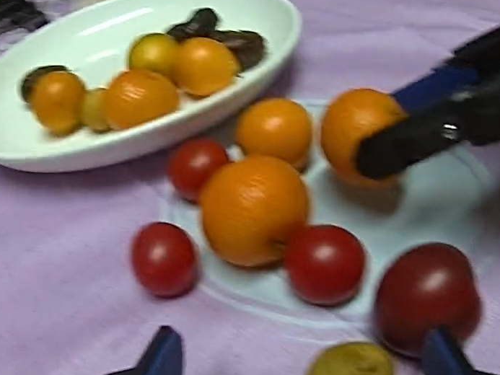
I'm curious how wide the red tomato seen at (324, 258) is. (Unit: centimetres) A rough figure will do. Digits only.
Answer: 3
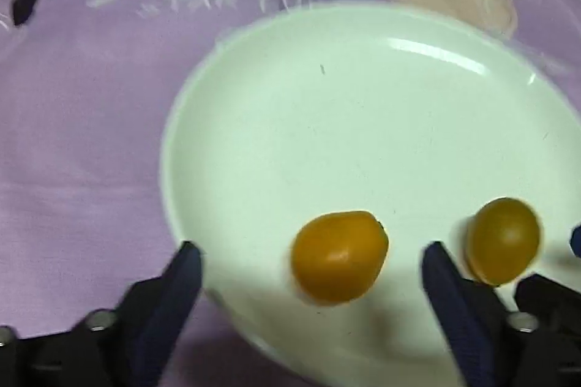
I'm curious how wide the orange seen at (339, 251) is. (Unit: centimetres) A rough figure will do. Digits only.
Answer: 4
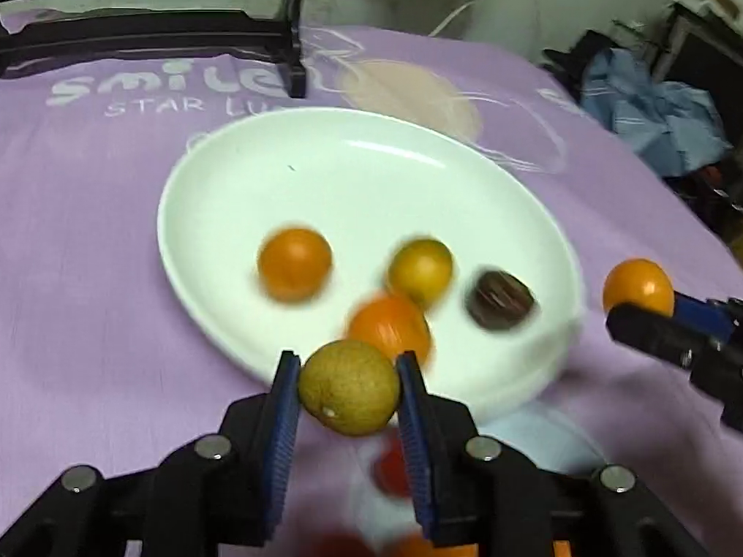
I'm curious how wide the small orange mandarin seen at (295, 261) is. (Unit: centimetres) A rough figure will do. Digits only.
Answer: 4
